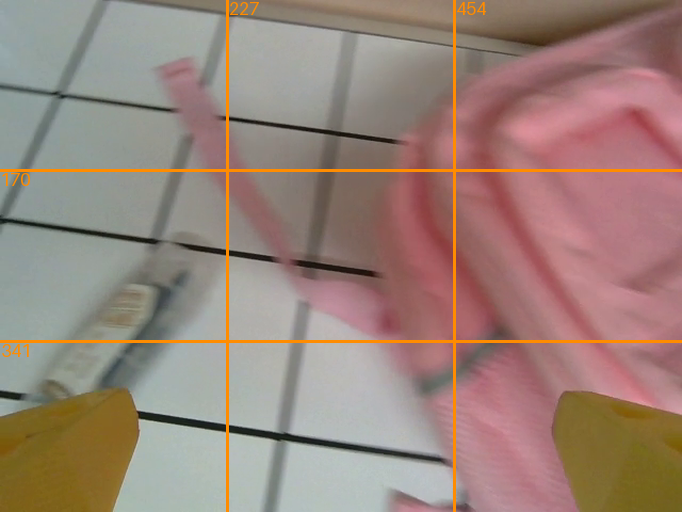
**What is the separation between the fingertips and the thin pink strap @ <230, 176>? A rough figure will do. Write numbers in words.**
Two hundred twenty-one millimetres

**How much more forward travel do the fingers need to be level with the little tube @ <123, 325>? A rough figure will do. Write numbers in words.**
One hundred seventeen millimetres

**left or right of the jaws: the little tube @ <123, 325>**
Left

